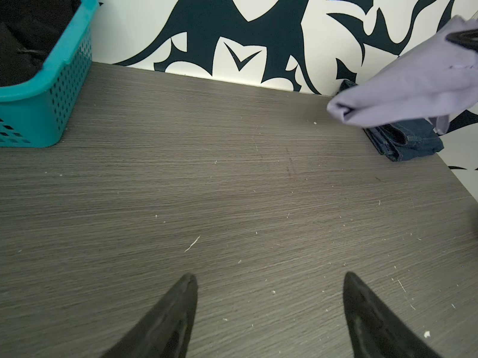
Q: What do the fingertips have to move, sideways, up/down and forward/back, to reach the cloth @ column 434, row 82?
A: Right 22.8 centimeters, then up 6.7 centimeters, then forward 22.6 centimeters
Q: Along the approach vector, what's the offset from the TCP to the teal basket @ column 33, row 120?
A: 15.3 centimeters
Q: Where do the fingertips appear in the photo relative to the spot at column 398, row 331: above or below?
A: Above
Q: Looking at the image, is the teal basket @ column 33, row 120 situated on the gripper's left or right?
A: Left
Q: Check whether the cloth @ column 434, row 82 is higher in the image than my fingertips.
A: Yes
